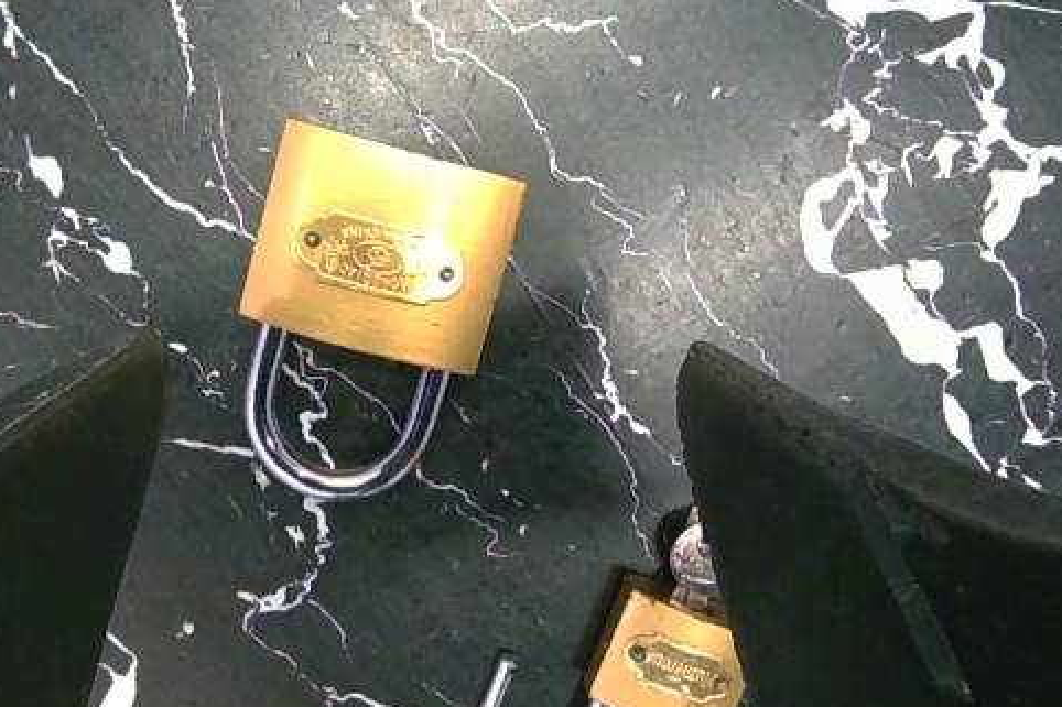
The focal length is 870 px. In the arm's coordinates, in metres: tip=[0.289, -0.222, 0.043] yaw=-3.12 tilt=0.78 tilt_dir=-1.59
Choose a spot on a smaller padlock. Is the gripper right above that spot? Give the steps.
Smaller padlock: at (673, 664)
Spot straight below the gripper: (414, 339)
Error right in the picture ≈ 0.053 m
Error up in the picture ≈ -0.069 m
Picture right, in the arm's axes = (cos(yaw), sin(yaw)) = (cos(-3.12), sin(-3.12)) = (-1.000, -0.022)
Picture up, in the arm's axes = (-sin(yaw), cos(yaw)) = (0.022, -1.000)
Move = error right × picture right + error up × picture up = 0.053 × (-1.000, -0.022) + (-0.069) × (0.022, -1.000) = (-0.055, 0.068) m
Target = tip + move = (0.289, -0.222) + (-0.055, 0.068) = (0.234, -0.154) m
Distance to move = √((-0.055)² + 0.068²) = 0.087 m
Lined up (within 0.02 m)? 0.087 ≥ 0.02, so no
